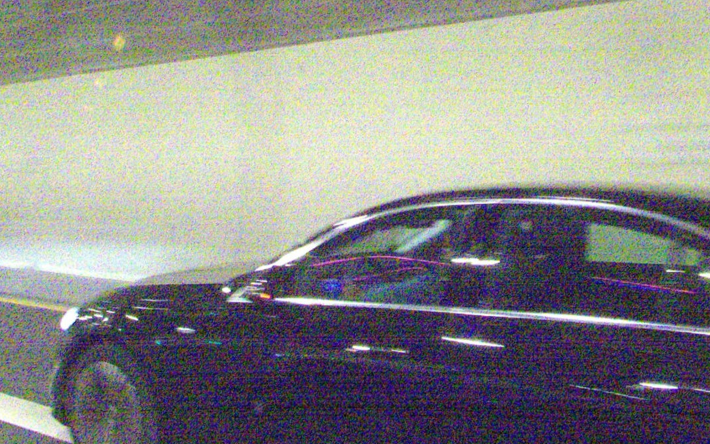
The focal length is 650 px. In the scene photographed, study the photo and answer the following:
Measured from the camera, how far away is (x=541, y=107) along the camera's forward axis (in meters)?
6.46

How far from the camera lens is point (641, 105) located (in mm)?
5983

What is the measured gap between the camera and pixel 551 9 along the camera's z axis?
612 cm

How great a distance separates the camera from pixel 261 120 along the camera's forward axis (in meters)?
8.35

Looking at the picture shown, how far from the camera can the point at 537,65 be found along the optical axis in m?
6.36

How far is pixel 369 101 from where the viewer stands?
7486 mm

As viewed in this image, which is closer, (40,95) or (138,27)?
(138,27)

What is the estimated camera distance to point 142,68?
9176 mm

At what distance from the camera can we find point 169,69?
8.93 meters

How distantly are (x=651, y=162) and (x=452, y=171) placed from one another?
1.97 m

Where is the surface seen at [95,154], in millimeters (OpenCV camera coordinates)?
(-4040, -1014, 10146)

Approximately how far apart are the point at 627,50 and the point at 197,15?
5214mm

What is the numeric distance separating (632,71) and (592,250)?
4084mm

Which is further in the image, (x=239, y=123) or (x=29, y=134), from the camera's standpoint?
(x=29, y=134)

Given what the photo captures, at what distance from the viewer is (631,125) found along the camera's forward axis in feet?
19.9

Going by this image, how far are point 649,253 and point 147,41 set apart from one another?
26.7 feet

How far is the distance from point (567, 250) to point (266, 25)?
619 cm

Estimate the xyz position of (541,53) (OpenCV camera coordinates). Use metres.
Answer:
(1.83, -1.59, 6.32)

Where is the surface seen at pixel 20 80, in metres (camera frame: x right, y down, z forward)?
(-5.52, -2.25, 10.66)

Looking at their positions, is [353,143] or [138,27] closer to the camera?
[353,143]

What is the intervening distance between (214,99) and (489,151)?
3.87 meters

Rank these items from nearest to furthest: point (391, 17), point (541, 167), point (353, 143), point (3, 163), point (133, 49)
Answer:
point (541, 167) < point (391, 17) < point (353, 143) < point (133, 49) < point (3, 163)

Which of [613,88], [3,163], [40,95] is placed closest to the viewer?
[613,88]
